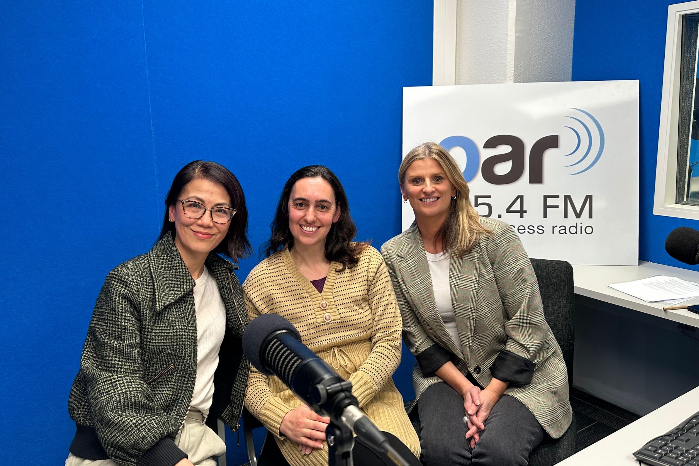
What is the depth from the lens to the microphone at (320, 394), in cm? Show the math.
Edge pixels: (282, 316), (397, 465)
Physical size parallel to the image plane ~ 28.2 cm
Size in pixels = sqrt((397 - 282)**2 + (465 - 316)**2) = 188 px
Focal length ~ 560 px
Distance = focal length * physical size / size in pixels = 560 * 28.2 / 188 = 84.0 cm
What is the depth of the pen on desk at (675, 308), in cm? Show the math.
Edge pixels: (662, 308), (689, 306)
Physical size parallel to the image plane ~ 11.0 cm
Size in pixels = sqrt((689 - 662)**2 + (308 - 306)**2) = 27 px
Distance = focal length * physical size / size in pixels = 560 * 11.0 / 27 = 228.1 cm
